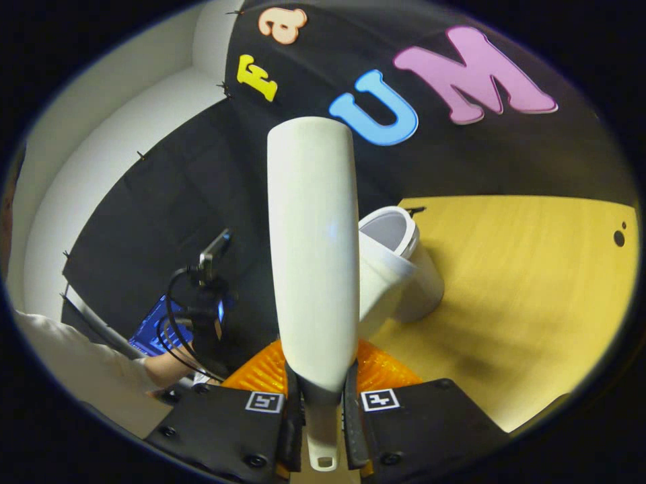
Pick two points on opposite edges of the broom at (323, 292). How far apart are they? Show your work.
Actual size ≈ 3.6 cm
Edge pixels: (275, 297), (359, 290)
Size in the image = sqrt((359 - 275)^2 + (297 - 290)^2) = 84 px
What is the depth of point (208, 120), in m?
0.834
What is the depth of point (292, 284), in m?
0.083
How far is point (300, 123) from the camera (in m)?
0.073
